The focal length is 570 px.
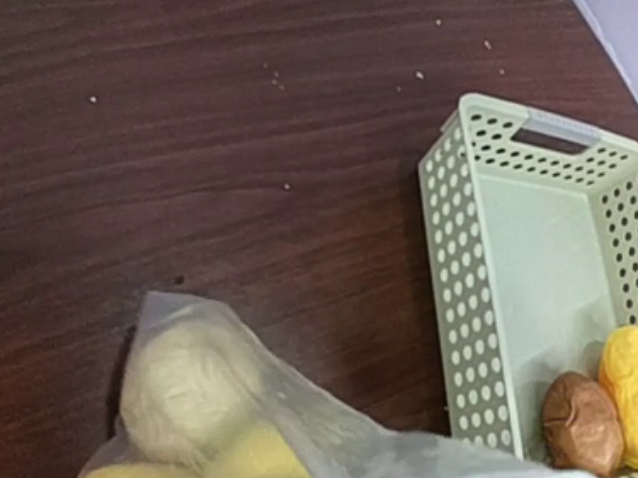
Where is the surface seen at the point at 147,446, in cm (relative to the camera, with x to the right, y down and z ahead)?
(-7.8, 8.9, 23.5)

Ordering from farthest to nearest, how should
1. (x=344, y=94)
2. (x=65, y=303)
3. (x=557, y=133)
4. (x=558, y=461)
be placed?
(x=344, y=94) > (x=557, y=133) > (x=558, y=461) > (x=65, y=303)

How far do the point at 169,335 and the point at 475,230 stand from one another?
20.2 centimetres

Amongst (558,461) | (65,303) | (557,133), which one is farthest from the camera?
(557,133)

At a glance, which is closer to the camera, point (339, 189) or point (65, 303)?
point (65, 303)

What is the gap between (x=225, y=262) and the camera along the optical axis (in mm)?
368

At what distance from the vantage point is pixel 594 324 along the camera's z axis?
45.4cm

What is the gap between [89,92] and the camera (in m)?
0.382

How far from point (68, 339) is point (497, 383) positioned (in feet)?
0.836

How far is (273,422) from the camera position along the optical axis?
22.9cm

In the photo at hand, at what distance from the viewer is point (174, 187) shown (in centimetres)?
37.6

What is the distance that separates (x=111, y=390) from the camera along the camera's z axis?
1.027 ft

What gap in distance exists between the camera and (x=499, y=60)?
0.551m

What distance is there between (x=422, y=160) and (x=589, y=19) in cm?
46.5

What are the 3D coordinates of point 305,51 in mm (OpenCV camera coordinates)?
(-14, -156, 462)

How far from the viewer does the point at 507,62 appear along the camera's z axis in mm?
556

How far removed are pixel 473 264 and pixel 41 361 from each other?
27.1 centimetres

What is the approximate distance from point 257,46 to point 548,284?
312 millimetres

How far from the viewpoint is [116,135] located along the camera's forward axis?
377 mm

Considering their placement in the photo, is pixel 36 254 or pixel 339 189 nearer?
pixel 36 254

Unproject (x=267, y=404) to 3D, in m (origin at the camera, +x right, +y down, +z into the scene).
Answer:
(-0.023, 0.070, 0.238)

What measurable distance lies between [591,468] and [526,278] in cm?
16.7

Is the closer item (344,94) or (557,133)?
(557,133)
